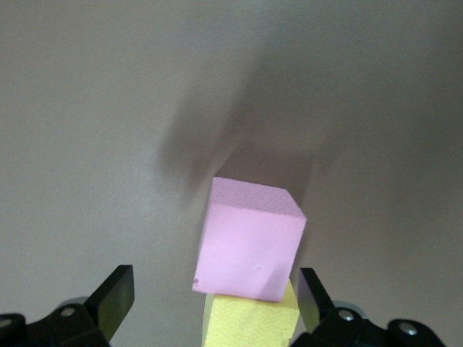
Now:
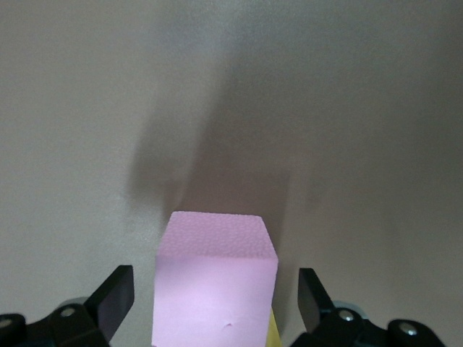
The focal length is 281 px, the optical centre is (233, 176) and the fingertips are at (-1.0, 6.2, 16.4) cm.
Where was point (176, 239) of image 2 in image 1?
[223, 196]
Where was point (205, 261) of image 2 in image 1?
[248, 213]
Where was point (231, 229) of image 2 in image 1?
[265, 195]
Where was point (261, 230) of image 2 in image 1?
[289, 199]
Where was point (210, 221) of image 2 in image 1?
[246, 187]
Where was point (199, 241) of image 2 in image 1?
[241, 199]
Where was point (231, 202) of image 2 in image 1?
[263, 174]
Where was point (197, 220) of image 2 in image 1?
[235, 185]
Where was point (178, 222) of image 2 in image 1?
[220, 184]
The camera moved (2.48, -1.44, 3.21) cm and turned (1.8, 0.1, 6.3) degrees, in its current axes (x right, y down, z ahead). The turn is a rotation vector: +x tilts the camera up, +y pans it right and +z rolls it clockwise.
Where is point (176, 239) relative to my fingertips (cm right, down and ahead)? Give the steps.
In image 1: (223, 196)
Lens distortion: small
Without the rotation = (223, 196) rotated by (-1.8, -0.1, -6.3) degrees = (225, 206)
Parallax in x = 225 - 176 = 49 px
Pixels from centre = 225 - 233 = -8 px
Depth = (focal length * move right - pixels from centre * move ahead) / parallax = (281 * 2.48 - (-8) * 3.21) / 49 = (696.88 - (-25.68)) / 49 = 722.56 / 49 = 14.7 cm
Right of the camera = (x - centre x) * depth / focal length = (176 - 233) * 14.7 / 281 = -3.0 cm
Down from the camera = (y - centre y) * depth / focal length = (239 - 176) * 14.7 / 281 = 3.3 cm
From the fingertips = (right, down, depth) - fingertips = (-3.0, 3.3, 14.7) - (-1.0, 6.2, 16.4) = (-2.0, -2.9, -1.7) cm
Is that point where the fingertips would close? no
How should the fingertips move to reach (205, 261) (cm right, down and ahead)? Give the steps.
In image 1: (248, 213)
Lens distortion: small
Without the rotation = (248, 213) rotated by (-1.8, -0.1, -6.3) degrees = (252, 220)
Parallax in x = 252 - 205 = 47 px
Pixels from centre = 252 - 233 = 19 px
Depth = (focal length * move right - pixels from centre * move ahead) / parallax = (281 * 2.48 - 19 * 3.21) / 47 = (696.88 - 60.99) / 47 = 635.89 / 47 = 13.5 cm
Right of the camera = (x - centre x) * depth / focal length = (205 - 233) * 13.5 / 281 = -1.3 cm
Down from the camera = (y - centre y) * depth / focal length = (261 - 176) * 13.5 / 281 = 4.1 cm
From the fingertips = (right, down, depth) - fingertips = (-1.3, 4.1, 13.5) - (-1.0, 6.2, 16.4) = (-0.3, -2.1, -2.9) cm
Is that point where the fingertips would close? no
